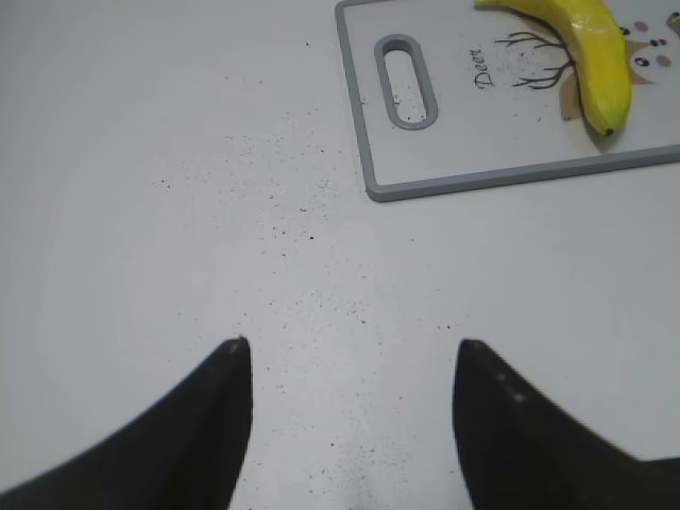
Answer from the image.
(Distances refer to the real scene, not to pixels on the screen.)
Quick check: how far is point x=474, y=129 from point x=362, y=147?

approximately 8.6 cm

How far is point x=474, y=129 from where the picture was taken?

approximately 40.0 cm

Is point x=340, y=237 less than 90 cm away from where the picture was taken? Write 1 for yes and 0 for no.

1

